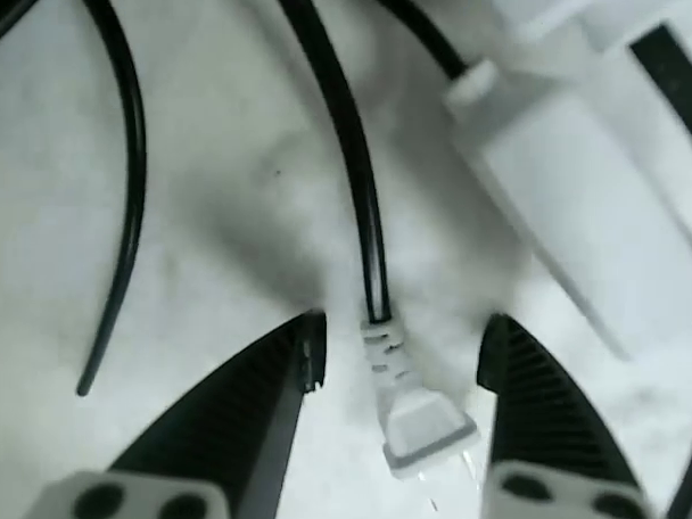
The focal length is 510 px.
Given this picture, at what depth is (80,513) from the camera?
70mm

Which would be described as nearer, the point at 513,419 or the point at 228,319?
the point at 513,419

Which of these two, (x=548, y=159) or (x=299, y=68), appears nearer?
(x=548, y=159)

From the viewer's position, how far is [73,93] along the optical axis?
101 mm

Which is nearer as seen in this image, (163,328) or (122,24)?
(122,24)

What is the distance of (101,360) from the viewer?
13.0 cm

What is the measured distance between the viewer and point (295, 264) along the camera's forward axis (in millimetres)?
116

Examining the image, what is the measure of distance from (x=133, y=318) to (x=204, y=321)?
0.056ft

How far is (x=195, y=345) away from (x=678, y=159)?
0.375ft

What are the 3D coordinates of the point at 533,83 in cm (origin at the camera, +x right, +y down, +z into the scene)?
(2.8, -2.6, 7.6)

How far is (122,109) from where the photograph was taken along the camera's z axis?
0.335 feet

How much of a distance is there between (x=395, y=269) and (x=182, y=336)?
55mm

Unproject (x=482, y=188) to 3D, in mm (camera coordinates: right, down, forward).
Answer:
(28, -15, 105)

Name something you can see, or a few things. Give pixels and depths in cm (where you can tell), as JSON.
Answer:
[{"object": "white rectangular outlet socket", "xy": [588, 216], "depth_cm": 7.8}, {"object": "black cord", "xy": [355, 182]}]

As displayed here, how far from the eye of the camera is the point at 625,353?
3.46 inches

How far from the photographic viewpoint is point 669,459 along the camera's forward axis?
137 millimetres

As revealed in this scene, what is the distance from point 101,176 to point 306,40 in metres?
0.053

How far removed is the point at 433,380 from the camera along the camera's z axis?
0.424ft
